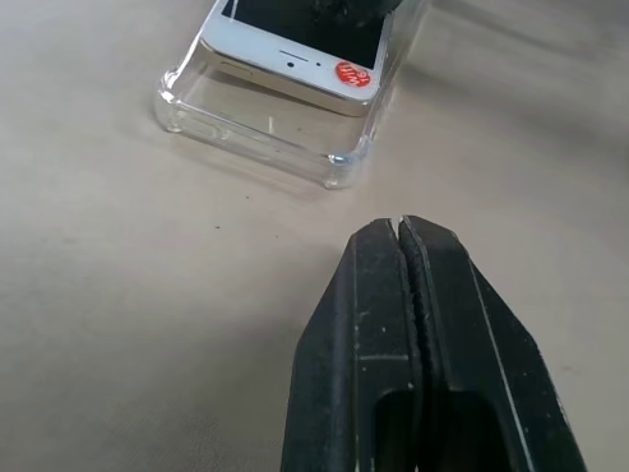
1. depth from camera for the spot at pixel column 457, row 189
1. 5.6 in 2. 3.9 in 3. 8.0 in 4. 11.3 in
1. 5.6 in
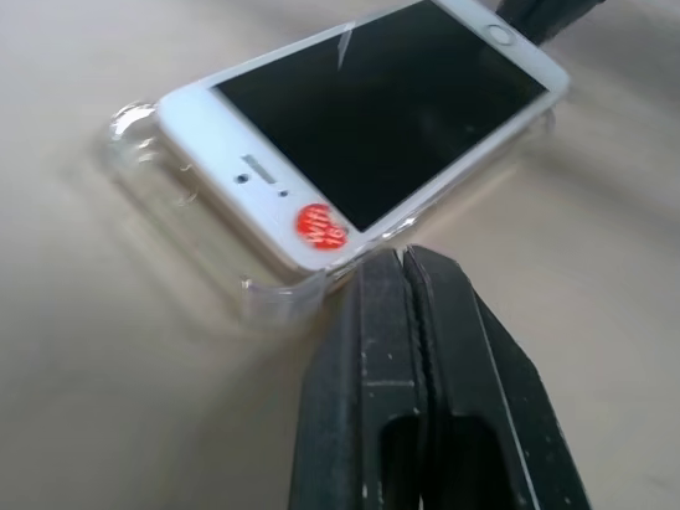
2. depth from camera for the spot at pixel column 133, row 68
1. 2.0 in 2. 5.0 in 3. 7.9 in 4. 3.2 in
2. 5.0 in
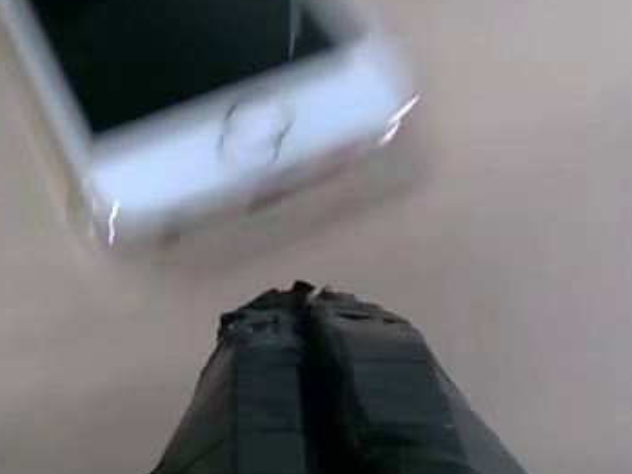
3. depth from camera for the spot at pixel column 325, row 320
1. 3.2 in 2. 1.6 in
1. 3.2 in
